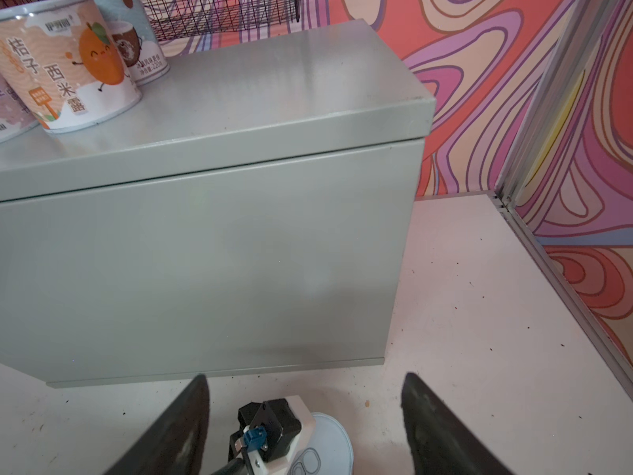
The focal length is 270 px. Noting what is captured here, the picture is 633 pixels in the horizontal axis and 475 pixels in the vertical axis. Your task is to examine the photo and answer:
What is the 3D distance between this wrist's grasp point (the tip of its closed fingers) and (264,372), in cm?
34.0

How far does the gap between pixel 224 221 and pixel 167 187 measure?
0.04m

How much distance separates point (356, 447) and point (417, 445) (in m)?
0.31

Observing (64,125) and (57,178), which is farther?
(64,125)

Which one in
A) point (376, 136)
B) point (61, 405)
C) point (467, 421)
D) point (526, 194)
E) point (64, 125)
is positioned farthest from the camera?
point (526, 194)

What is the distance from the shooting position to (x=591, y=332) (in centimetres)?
41.2

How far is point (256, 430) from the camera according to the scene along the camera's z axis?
22.7cm

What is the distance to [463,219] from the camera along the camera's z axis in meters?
0.56

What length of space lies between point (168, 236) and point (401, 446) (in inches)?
13.76

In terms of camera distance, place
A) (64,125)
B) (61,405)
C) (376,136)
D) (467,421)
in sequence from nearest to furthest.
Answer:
(376,136) < (64,125) < (467,421) < (61,405)

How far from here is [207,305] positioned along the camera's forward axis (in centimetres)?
25.5

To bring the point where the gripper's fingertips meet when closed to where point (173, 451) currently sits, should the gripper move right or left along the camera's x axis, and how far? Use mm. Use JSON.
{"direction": "left", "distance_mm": 30}

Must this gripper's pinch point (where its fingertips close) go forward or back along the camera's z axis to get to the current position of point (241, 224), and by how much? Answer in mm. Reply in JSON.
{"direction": "forward", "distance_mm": 95}

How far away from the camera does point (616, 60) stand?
1.312ft

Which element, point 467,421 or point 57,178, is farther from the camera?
point 467,421

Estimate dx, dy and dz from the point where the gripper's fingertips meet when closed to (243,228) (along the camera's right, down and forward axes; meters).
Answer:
(-0.047, -0.056, 0.097)

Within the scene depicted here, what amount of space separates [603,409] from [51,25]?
621 millimetres

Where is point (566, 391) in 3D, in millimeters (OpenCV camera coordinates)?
(314, 182, 357)

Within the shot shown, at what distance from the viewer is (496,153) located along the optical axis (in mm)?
586

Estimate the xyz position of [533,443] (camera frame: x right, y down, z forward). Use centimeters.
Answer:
(25.1, 22.3, 32.6)

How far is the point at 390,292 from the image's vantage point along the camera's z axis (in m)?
0.26

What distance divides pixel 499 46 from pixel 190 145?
21.42 inches

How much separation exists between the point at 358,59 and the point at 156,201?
17.3cm

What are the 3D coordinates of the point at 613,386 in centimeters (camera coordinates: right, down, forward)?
(36.9, 17.4, 35.7)

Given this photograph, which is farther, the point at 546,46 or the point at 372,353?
the point at 546,46

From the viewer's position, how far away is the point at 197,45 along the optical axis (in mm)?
452

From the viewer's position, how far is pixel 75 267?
209mm
